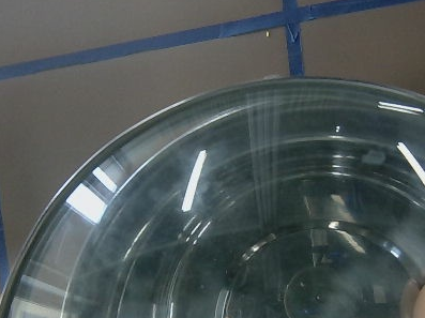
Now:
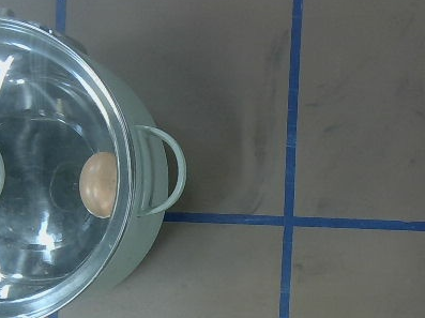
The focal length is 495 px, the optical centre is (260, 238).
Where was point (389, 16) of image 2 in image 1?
out of view
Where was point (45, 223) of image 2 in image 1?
out of view
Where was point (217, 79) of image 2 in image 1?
out of view
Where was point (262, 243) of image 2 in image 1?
out of view
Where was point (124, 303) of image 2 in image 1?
out of view
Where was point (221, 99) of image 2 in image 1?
out of view
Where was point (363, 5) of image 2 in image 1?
out of view
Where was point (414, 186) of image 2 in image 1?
out of view
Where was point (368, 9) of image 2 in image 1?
out of view
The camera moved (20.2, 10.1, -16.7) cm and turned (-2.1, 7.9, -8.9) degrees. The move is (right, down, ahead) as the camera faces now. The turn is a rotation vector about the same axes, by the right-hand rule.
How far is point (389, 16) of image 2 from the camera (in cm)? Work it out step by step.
Match in image 1: out of view, so can't triangulate
Depth by eye ≈ 49.6 cm
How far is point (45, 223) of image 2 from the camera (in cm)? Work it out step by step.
Match in image 1: out of view, so can't triangulate
Depth by eye ≈ 46.2 cm
